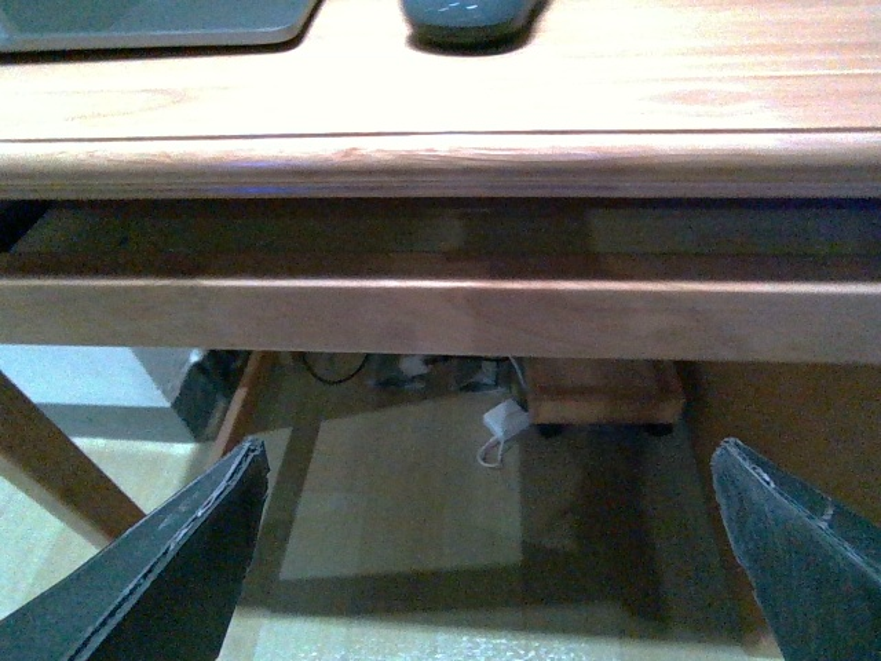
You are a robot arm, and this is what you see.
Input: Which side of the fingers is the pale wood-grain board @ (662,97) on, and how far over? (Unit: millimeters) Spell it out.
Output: Seventy-two millimetres right
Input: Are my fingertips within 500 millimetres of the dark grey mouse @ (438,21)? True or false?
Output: True
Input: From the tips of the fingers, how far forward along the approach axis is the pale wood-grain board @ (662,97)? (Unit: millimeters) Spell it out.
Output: One hundred forty millimetres
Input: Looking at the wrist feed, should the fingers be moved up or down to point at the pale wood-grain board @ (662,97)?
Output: Up
